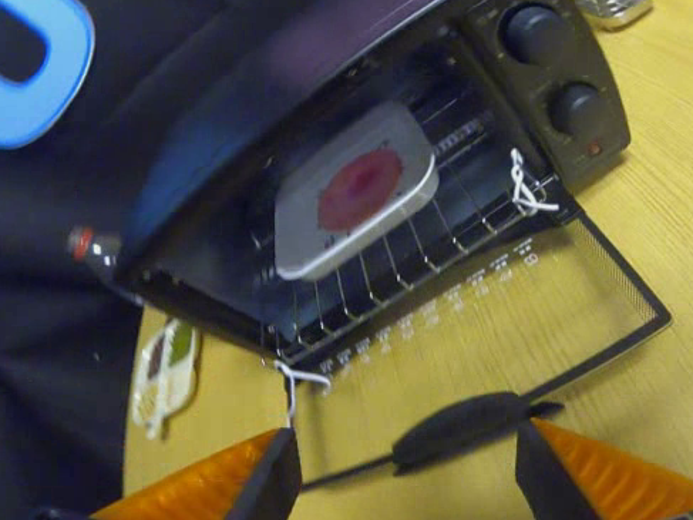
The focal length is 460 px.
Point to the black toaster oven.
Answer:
(364, 138)

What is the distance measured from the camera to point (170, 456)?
47.8cm

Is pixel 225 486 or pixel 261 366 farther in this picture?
pixel 261 366

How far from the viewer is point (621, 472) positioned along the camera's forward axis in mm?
97

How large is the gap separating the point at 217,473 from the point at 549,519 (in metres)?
0.096

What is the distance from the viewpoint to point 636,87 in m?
0.326

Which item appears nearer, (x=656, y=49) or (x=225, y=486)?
(x=225, y=486)

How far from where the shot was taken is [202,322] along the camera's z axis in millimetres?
327

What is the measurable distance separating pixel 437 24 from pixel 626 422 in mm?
269

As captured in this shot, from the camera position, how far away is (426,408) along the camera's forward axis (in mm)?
307

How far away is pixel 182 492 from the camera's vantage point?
105mm

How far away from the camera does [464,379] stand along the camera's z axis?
30.0 cm

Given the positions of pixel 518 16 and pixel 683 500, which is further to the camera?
pixel 518 16

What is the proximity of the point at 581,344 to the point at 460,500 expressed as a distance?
142mm

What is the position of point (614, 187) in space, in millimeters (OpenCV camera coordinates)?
(199, -61, 298)

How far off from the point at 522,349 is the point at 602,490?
200 millimetres

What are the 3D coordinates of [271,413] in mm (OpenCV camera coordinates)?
(-74, 166, 406)

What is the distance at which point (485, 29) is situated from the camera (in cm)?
19.6

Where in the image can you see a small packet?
(165, 373)
